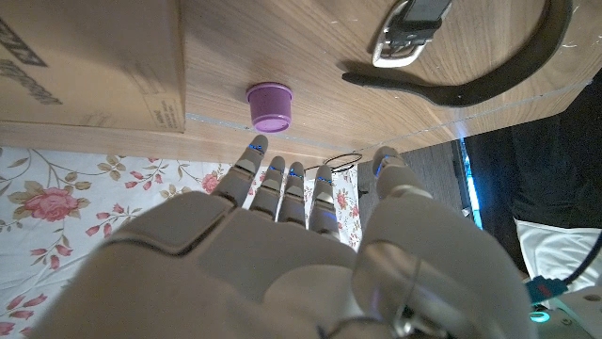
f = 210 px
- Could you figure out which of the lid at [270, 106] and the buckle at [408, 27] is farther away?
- the lid
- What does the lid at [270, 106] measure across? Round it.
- 5 centimetres
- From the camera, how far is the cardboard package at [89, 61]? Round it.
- 11 centimetres
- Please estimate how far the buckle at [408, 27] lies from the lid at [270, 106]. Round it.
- 16 centimetres
